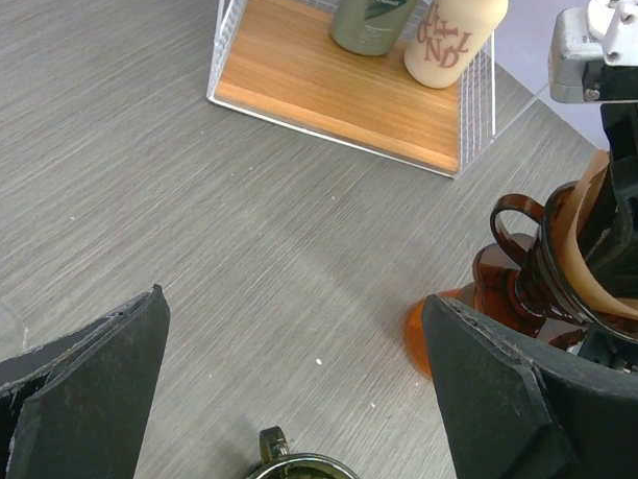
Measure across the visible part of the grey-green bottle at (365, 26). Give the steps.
True span ≈ 8.7 cm
Edge pixels: (332, 26), (405, 26)
Span in pixels = 405 - 332 = 73 px
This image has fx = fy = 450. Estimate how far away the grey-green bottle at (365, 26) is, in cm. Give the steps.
Depth = focal length · true span / span in pixels = 450 · 8.7 / 73 = 53.6 cm
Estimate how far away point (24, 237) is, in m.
0.382
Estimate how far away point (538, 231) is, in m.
0.271
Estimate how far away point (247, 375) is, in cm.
38.5
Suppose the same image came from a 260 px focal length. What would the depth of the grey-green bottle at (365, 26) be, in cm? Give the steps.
Depth = focal length · true span / span in pixels = 260 · 8.7 / 73 = 31.0 cm
